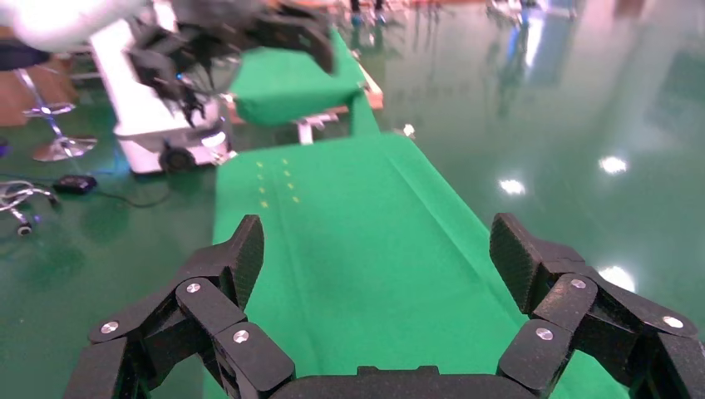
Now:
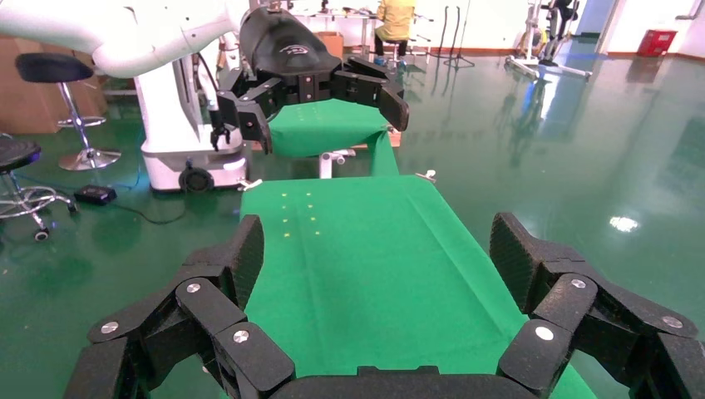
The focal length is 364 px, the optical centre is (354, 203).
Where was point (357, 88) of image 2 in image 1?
[284, 32]
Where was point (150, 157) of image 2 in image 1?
[125, 140]
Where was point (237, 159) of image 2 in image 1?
[215, 133]
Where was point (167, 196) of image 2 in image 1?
[149, 178]
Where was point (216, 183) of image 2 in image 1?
[197, 160]
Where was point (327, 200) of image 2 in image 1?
[304, 166]
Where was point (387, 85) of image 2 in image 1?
[312, 25]
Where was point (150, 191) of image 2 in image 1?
[131, 175]
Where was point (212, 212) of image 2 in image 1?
[196, 190]
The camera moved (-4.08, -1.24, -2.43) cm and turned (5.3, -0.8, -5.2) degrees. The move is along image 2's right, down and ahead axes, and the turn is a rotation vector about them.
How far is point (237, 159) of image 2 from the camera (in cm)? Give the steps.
Match in image 1: (215, 133)
Lens distortion: small
Without the rotation = (215, 133) rotated by (-5.3, 0.8, 5.2) degrees = (228, 156)
Disparity in x = 228 - 237 = -9 px, too small to triangulate
Estimated depth ~ 234.9 cm
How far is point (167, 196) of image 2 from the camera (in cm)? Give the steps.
Match in image 1: (149, 178)
Lens distortion: small
Without the rotation = (149, 178) rotated by (-5.3, 0.8, 5.2) degrees = (158, 194)
Disparity in x = 158 - 167 = -9 px, too small to triangulate
Estimated depth ~ 216.1 cm
